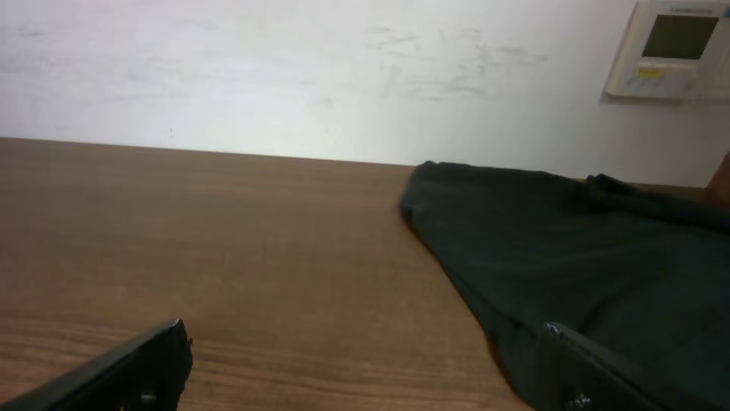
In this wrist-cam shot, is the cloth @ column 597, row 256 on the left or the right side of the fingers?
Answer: Right.
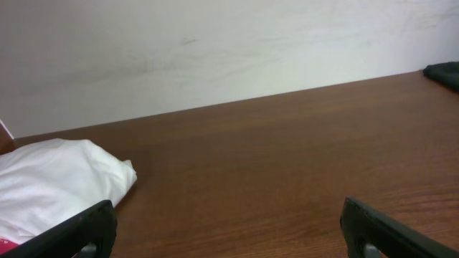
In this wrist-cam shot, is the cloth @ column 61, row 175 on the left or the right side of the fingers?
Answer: Left.
